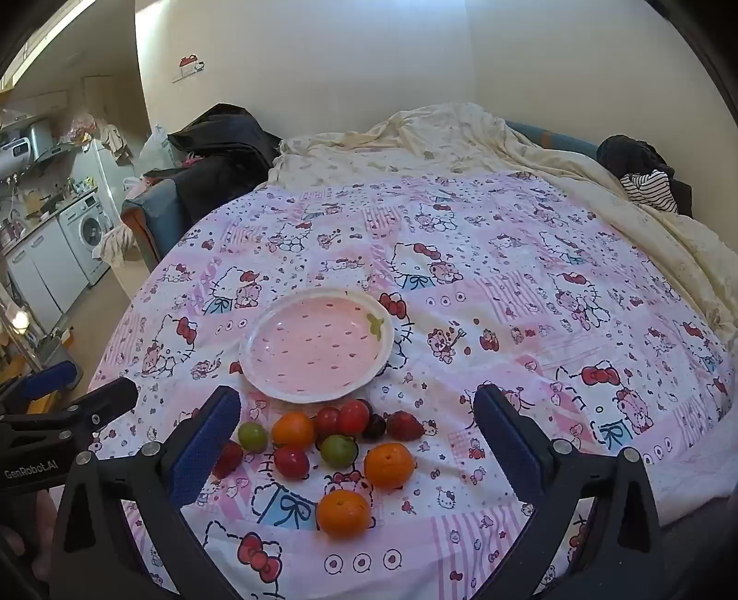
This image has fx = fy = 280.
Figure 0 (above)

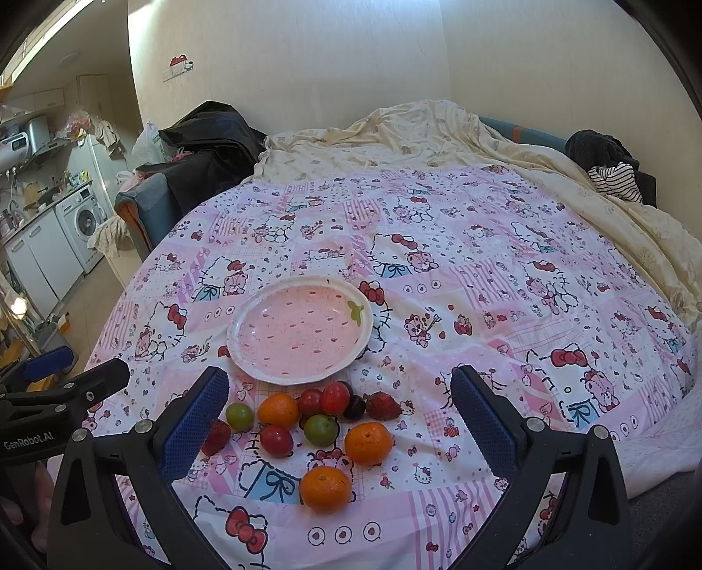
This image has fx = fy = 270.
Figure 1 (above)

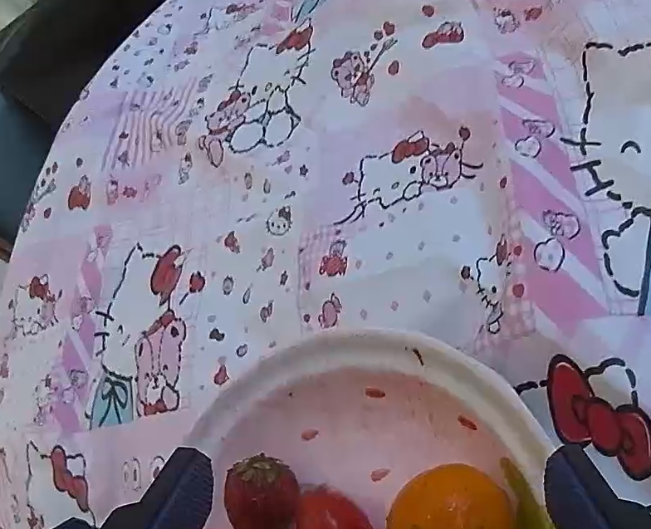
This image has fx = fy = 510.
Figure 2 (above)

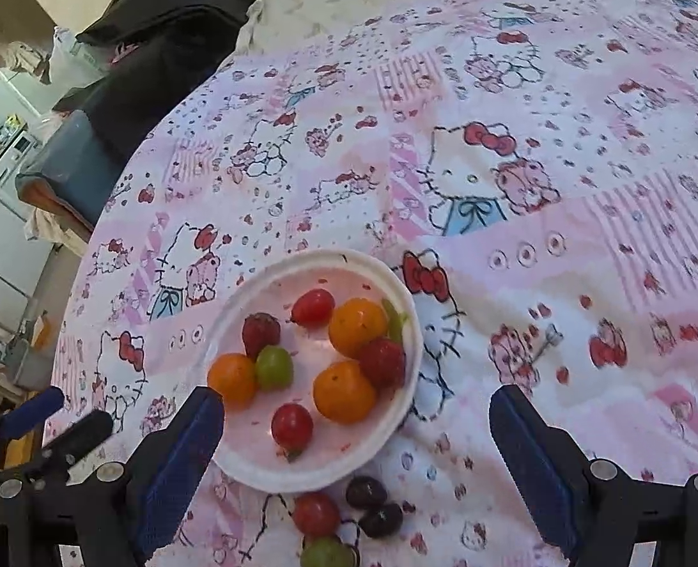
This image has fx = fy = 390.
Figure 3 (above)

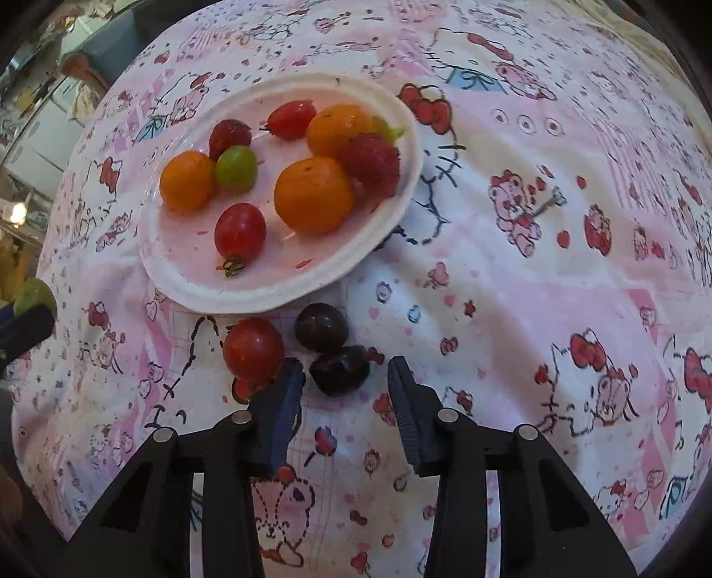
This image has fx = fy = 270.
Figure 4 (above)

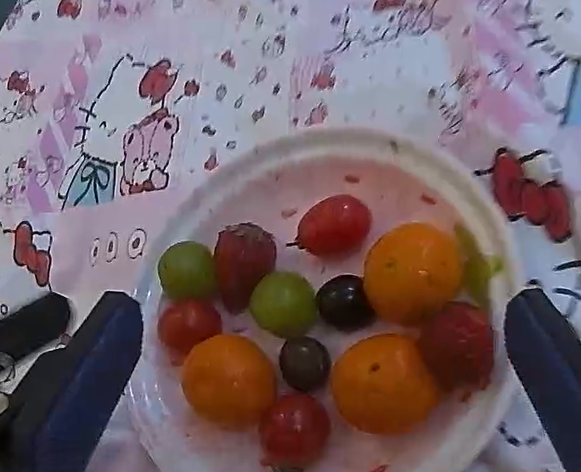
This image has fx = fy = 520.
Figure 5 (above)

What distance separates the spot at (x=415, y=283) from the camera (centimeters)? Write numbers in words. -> twenty-one centimetres
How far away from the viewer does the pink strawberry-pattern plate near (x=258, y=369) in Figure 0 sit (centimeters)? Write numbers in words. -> thirty-three centimetres
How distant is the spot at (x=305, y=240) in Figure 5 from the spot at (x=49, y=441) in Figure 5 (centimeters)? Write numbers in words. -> nineteen centimetres
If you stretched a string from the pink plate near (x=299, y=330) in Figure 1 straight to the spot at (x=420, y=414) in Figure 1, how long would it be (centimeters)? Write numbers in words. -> twenty centimetres
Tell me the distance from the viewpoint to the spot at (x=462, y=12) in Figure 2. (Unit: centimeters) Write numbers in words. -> twenty-eight centimetres
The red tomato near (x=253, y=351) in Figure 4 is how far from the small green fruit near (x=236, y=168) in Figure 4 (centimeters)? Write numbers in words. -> twelve centimetres
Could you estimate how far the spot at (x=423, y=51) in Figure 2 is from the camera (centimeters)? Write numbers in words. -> twenty-nine centimetres
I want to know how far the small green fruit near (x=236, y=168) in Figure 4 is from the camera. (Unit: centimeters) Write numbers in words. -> fifteen centimetres
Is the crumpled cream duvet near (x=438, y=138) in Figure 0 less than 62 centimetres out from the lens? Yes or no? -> no
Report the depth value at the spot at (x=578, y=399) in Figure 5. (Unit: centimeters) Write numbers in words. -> seven centimetres
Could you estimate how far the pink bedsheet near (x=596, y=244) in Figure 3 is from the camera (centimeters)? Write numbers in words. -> twenty-three centimetres
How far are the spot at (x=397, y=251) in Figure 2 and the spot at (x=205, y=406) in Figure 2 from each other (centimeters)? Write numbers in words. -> twelve centimetres
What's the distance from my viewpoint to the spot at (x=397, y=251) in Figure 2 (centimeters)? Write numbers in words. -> twenty-two centimetres
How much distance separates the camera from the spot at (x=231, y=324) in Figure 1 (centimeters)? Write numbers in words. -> thirty-six centimetres
